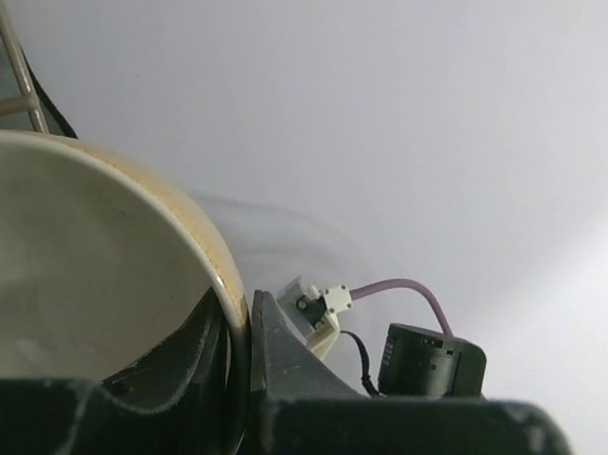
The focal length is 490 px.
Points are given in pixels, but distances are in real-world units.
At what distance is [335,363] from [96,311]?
443mm

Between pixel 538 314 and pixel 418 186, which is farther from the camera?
pixel 538 314

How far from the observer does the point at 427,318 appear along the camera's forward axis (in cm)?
55.8

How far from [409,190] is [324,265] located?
118 mm

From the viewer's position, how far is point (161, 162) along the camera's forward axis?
48.6 cm

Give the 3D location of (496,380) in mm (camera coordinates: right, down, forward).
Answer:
(223, 178, 586)

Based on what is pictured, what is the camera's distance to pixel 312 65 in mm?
463

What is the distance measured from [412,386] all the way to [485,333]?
9.55 inches

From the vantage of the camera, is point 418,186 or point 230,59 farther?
point 418,186

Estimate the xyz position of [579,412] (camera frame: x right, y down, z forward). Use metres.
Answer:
(0.330, 0.223, 0.608)

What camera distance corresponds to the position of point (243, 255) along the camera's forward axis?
20.54 inches

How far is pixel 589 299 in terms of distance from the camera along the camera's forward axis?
0.557 metres

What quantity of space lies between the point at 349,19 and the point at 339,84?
57mm

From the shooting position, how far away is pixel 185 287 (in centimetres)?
15.2

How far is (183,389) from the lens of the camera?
0.238ft

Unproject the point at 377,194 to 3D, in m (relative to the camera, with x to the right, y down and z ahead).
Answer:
(0.073, -0.033, 0.506)

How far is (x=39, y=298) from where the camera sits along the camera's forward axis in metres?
0.158

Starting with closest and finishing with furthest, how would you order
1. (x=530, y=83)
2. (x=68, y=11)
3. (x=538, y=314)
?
(x=68, y=11)
(x=530, y=83)
(x=538, y=314)

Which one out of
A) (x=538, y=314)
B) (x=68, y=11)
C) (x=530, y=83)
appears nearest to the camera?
(x=68, y=11)

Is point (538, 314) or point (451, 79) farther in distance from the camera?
point (538, 314)

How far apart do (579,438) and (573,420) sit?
1.21 inches

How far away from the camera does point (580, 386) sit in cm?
59.6

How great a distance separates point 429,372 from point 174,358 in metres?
0.302
